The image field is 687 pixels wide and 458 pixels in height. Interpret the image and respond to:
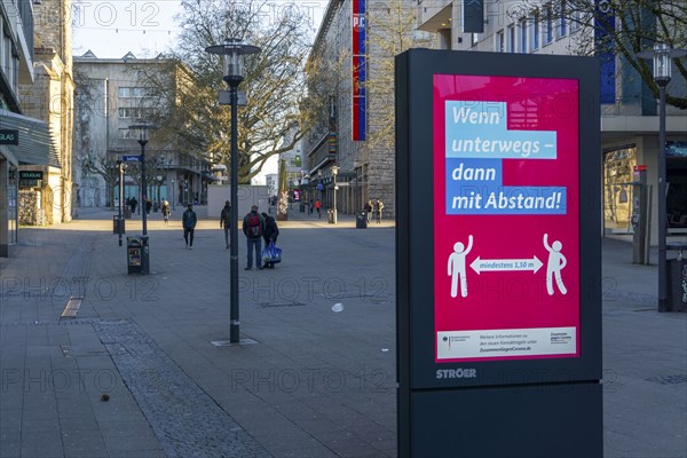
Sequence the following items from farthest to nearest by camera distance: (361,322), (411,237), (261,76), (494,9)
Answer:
1. (261,76)
2. (494,9)
3. (361,322)
4. (411,237)

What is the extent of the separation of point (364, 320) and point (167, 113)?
146 feet

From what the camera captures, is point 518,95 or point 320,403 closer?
point 518,95

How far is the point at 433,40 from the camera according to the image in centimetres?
5097

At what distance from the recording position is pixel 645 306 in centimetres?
1509

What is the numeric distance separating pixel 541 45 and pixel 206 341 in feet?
87.8

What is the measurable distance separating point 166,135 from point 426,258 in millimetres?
53199

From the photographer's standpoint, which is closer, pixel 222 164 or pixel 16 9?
pixel 16 9

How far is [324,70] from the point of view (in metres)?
56.5

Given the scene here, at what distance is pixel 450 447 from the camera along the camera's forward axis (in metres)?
4.25

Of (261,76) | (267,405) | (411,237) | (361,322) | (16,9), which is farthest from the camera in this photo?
(261,76)

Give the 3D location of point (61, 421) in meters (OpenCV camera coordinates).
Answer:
(-2.17, 1.48, 6.66)

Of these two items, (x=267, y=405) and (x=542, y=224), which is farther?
(x=267, y=405)

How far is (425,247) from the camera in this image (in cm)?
417

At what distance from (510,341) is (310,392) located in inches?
148

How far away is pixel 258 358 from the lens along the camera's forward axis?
9.59 m

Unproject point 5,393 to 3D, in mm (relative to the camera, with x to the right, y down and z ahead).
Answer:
(-2995, 1455, 7668)

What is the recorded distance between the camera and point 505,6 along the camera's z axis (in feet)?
118

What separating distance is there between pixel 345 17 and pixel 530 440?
70.9 metres

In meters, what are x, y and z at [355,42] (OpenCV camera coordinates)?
(0.80, -12.32, 57.38)

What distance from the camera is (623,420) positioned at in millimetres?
6832

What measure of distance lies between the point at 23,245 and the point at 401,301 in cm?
2926

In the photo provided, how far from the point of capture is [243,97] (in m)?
11.2
